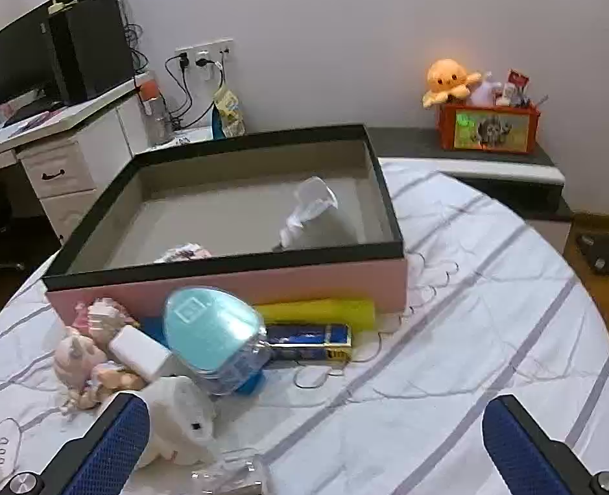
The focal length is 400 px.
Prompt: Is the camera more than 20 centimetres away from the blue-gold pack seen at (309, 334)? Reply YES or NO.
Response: YES

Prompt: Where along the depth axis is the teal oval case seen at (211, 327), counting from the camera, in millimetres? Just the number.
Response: 223

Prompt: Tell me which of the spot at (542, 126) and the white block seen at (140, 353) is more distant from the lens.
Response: spot at (542, 126)

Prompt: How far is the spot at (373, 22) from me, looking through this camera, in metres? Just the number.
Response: 1.201

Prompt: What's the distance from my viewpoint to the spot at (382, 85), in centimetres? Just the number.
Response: 133.2

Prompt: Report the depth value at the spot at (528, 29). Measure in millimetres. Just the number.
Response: 1083

